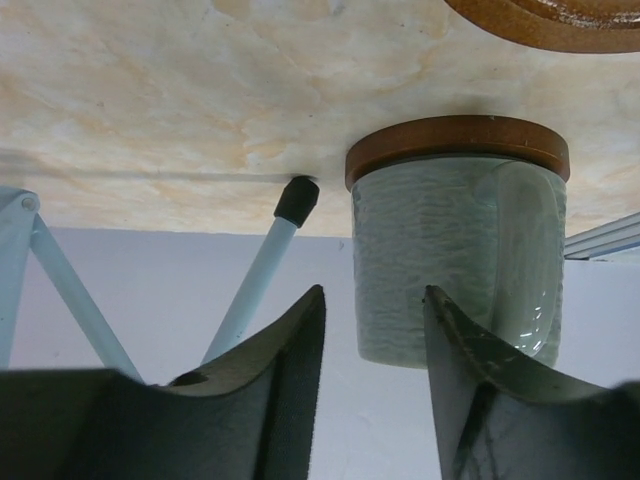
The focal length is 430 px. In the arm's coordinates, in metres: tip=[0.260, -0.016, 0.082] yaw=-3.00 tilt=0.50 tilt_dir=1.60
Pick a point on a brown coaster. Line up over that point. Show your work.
Brown coaster: pixel (457, 134)
Going straight down, the gripper lands at: (386, 106)
Gap right in the image: about 0.028 m
Gap up in the image: about -0.006 m
Image right, in the arm's axes = (cos(yaw), sin(yaw)) = (cos(-3.00), sin(-3.00)) = (-0.990, -0.141)
Image up, in the arm's axes = (-sin(yaw), cos(yaw)) = (0.141, -0.990)
Move = gap right * image right + gap up * image up = 0.028 * (-0.990, -0.141) + (-0.006) * (0.141, -0.990) = (-0.029, 0.002) m
New position = tip + move = (0.260, -0.016) + (-0.029, 0.002) = (0.231, -0.014) m
Distance to move = sqrt((-0.029)^2 + 0.002^2) = 0.029 m
Already lined up (within 0.02 m)? 0.029 >= 0.02, so no
